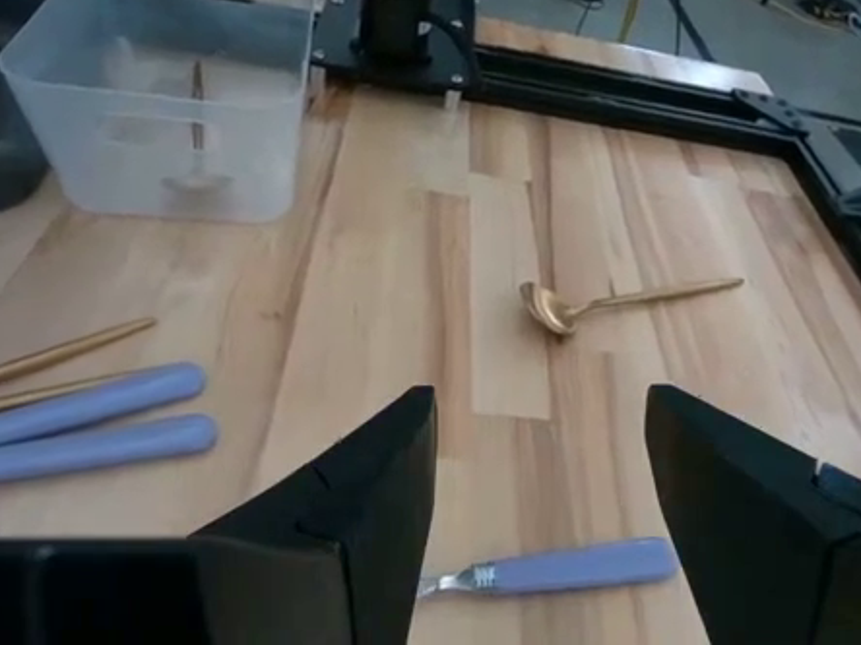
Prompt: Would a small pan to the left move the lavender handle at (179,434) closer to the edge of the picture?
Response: no

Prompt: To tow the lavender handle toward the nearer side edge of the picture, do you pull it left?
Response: yes

